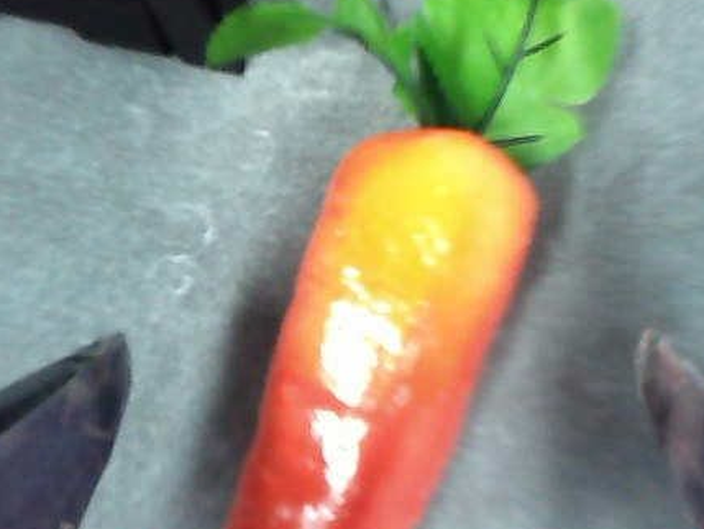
1. how far the carrot at x=419, y=243 from gripper fingers
A rough figure will do.
2 centimetres.
